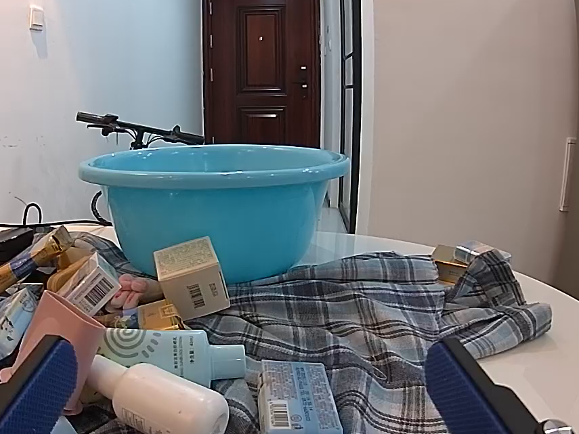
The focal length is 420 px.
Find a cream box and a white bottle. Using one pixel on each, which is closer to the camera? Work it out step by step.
Cream box: at (192, 284), depth ≈ 32.5 cm
White bottle: at (162, 399), depth ≈ 19.9 cm
Comparison: 19.9 < 32.5
Closer to the camera: white bottle
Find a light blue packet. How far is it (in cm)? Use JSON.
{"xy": [301, 412], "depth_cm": 20.8}
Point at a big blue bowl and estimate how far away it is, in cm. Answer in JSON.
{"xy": [212, 212], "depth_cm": 35.5}
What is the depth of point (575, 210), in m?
1.378
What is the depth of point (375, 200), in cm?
158.7
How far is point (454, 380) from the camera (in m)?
0.085
